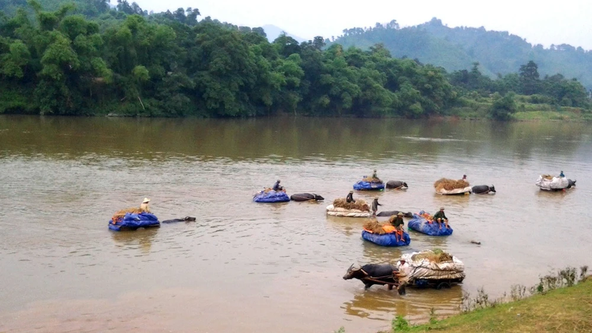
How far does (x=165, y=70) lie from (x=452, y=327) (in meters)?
66.1

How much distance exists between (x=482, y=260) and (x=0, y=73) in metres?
58.3

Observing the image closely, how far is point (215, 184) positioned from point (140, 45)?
44.0 m

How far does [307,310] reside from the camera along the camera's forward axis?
14094 mm

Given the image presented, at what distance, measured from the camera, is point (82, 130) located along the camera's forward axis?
1943 inches

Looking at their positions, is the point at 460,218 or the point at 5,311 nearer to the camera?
the point at 5,311

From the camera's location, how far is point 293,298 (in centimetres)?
1479

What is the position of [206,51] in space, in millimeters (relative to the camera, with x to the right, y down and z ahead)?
(-10944, -14071, 73625)

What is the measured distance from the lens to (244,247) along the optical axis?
19031 mm

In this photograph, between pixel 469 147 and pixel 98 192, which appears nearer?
pixel 98 192

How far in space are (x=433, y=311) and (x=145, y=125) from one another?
158ft

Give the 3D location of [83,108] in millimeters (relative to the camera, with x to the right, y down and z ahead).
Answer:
(-23015, -6324, 65000)

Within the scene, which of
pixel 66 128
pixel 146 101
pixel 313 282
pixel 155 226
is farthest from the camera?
pixel 146 101

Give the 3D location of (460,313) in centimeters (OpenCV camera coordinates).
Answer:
(355, 317, 1296)

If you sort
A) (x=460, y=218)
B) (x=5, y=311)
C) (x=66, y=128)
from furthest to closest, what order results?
(x=66, y=128) > (x=460, y=218) > (x=5, y=311)

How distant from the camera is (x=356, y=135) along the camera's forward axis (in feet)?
196

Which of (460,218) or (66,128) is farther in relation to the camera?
(66,128)

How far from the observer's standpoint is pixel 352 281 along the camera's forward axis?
53.2ft

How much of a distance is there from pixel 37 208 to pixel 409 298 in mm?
14620

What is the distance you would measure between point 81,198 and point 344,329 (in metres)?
15.3

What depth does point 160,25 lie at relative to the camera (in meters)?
72.8

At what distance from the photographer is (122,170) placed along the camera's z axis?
102ft

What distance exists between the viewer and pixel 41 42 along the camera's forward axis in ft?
198
